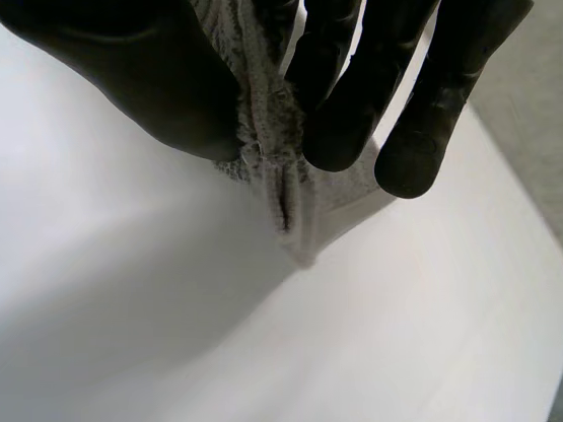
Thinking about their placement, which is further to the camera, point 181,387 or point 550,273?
point 550,273

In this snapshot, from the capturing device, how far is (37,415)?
0.689 feet

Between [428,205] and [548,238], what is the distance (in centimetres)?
30.2

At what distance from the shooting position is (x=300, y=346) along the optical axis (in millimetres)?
307

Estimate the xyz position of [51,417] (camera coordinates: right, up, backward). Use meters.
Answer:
(-0.122, -0.109, -0.213)

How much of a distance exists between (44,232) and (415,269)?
338 mm

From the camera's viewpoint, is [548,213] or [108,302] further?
[548,213]

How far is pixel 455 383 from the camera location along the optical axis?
1.286ft

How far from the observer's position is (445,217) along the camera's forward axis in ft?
1.599

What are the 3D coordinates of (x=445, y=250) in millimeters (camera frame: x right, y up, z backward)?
(189, -45, -462)

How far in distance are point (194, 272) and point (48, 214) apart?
0.098m

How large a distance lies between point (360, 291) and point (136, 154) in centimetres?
22.2

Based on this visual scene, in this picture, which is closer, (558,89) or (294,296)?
(294,296)

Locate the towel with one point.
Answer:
[274,151]

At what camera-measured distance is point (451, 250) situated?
1.537 ft

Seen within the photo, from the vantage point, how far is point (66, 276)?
0.234 meters

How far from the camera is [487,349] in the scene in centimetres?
44.1

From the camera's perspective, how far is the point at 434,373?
1.247 feet
